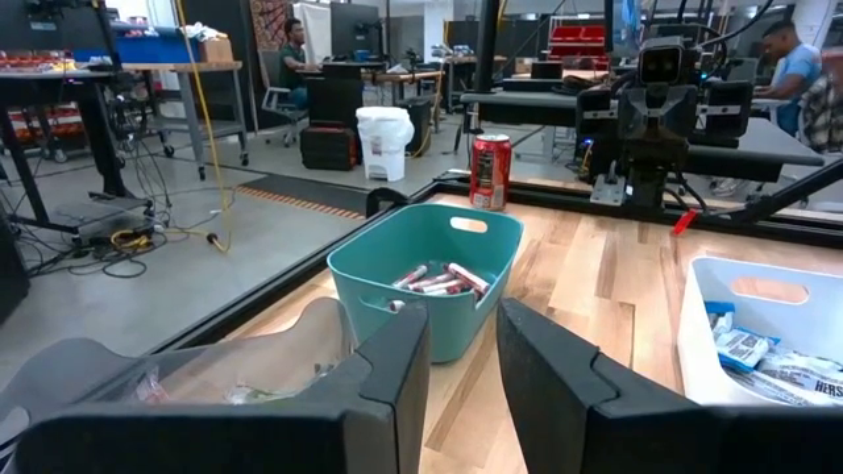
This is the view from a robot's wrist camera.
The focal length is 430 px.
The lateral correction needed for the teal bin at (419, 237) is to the left.
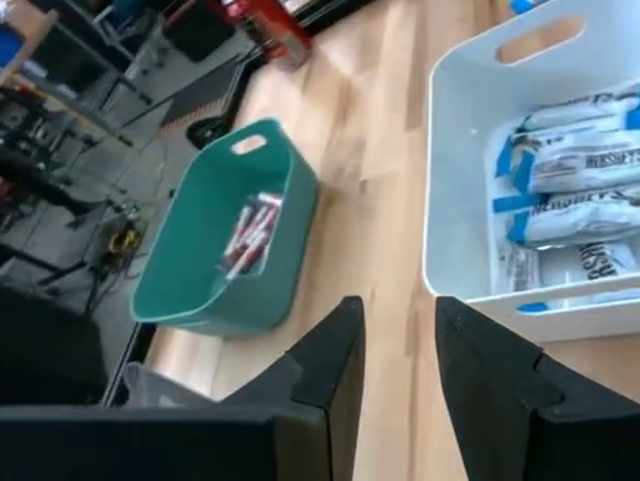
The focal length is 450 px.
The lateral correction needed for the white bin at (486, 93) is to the right.
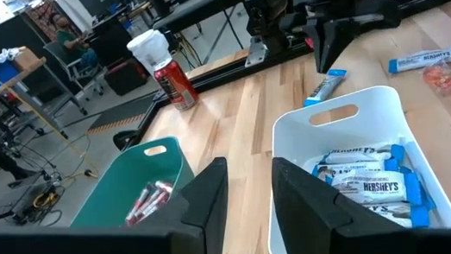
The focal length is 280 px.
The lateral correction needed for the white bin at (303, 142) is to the right.
